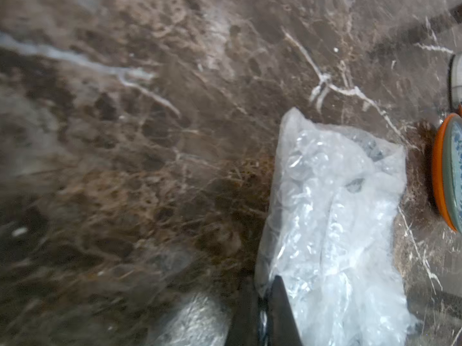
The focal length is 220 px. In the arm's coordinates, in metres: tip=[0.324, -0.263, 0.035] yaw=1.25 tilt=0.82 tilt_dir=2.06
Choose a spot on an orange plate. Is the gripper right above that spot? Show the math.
Orange plate: pixel (437, 170)
Spot straight below the gripper: (234, 272)
Offset right in the image ~ 0.262 m
Offset up in the image ~ 0.059 m
Image right, in the arm's axes = (cos(yaw), sin(yaw)) = (cos(1.25), sin(1.25)) = (0.315, 0.949)
Image up, in the arm's axes = (-sin(yaw), cos(yaw)) = (-0.949, 0.315)
Move = offset right * image right + offset up * image up = 0.262 * (0.315, 0.949) + 0.059 * (-0.949, 0.315) = (0.027, 0.267) m
Goal = tip + move = (0.324, -0.263) + (0.027, 0.267) = (0.351, 0.004) m
Distance to move = sqrt(0.027**2 + 0.267**2) = 0.268 m
Lined up (within 0.02 m)? 0.268 >= 0.02, so no
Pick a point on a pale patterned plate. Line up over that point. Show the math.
Pale patterned plate: pixel (461, 177)
Spot straight below the gripper: (234, 272)
Offset right in the image ~ 0.386 m
Offset up in the image ~ 0.054 m
Image right, in the arm's axes = (cos(yaw), sin(yaw)) = (cos(1.25), sin(1.25)) = (0.315, 0.949)
Image up, in the arm's axes = (-sin(yaw), cos(yaw)) = (-0.949, 0.315)
Move = offset right * image right + offset up * image up = 0.386 * (0.315, 0.949) + 0.054 * (-0.949, 0.315) = (0.070, 0.383) m
Goal = tip + move = (0.324, -0.263) + (0.070, 0.383) = (0.394, 0.120) m
Distance to move = sqrt(0.070**2 + 0.383**2) = 0.389 m
Lined up already (within 0.02 m)? 0.389 >= 0.02, so no
